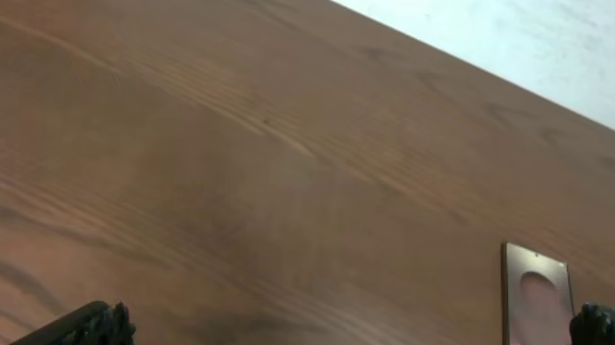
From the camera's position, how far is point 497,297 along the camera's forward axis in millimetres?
462

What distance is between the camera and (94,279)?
0.376 metres

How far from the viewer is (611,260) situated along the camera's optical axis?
54.2 centimetres

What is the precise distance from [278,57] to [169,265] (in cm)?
32.7

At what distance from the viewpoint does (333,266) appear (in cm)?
43.8

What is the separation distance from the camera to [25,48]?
20.29 inches

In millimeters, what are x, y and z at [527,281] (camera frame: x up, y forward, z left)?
(-113, 476, -229)

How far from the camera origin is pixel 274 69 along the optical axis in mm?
605

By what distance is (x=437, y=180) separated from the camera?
0.552m

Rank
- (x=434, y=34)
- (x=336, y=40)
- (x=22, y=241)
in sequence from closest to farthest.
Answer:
(x=22, y=241)
(x=336, y=40)
(x=434, y=34)

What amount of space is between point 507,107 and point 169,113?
19.32 inches

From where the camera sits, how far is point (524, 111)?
70.6cm

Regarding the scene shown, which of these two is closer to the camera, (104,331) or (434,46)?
(104,331)

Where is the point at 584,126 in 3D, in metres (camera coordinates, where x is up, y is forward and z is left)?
(0.075, 0.732, -0.451)

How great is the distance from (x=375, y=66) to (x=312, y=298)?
381 mm

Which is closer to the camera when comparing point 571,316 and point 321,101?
point 571,316

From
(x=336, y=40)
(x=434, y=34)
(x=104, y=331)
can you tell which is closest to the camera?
(x=104, y=331)

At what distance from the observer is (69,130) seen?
1.515 ft

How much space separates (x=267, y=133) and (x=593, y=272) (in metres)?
0.405

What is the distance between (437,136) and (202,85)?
0.970ft

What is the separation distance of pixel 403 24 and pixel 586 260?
44.2 cm

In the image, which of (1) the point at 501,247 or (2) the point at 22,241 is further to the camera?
(1) the point at 501,247

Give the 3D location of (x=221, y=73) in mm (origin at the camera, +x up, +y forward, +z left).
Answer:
(117, 573, 100)
